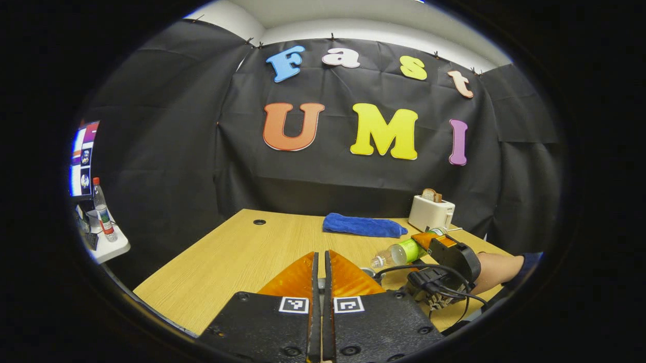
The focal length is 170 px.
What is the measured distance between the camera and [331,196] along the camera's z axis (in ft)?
2.527

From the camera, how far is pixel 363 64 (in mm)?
735

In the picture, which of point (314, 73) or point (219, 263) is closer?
point (219, 263)

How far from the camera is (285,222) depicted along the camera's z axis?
66.4cm

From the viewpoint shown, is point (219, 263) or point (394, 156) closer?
point (219, 263)

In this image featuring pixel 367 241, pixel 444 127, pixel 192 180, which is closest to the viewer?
pixel 367 241

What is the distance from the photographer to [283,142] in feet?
2.557

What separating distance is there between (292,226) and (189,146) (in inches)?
26.05

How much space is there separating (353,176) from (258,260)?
56.8 cm

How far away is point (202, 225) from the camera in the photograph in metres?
0.680

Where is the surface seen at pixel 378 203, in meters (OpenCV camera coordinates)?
(0.272, 0.123, 0.765)

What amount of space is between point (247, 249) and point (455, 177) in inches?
39.86

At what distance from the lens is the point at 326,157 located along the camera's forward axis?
0.769m

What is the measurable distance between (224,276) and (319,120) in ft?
2.650

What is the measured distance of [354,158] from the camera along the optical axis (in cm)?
76.1

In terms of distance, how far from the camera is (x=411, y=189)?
745mm

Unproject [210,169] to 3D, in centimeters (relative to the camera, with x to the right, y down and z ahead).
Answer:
(-60.1, -7.5, 73.4)

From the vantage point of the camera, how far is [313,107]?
2.574 feet

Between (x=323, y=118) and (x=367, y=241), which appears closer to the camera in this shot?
(x=367, y=241)

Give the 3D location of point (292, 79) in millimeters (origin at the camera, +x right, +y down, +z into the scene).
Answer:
(-174, -686, 784)

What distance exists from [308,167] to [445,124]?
82.7cm

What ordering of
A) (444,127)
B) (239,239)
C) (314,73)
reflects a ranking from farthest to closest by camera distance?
(314,73), (444,127), (239,239)

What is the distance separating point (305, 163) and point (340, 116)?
0.319 m
